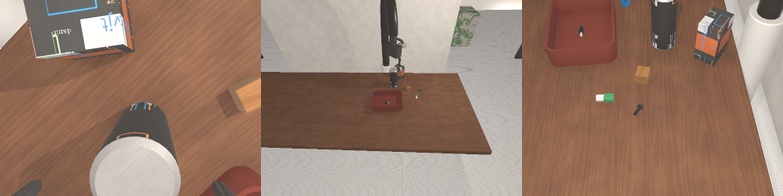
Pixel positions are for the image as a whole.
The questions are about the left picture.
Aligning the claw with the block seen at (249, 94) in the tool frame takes 108mm to the right and 33mm up.
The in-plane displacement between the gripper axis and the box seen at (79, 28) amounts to 33mm to the left and 85mm up.
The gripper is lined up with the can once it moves 5mm to the right and 7mm up.
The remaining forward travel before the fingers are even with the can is 8mm.
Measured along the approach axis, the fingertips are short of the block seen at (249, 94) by 114mm.
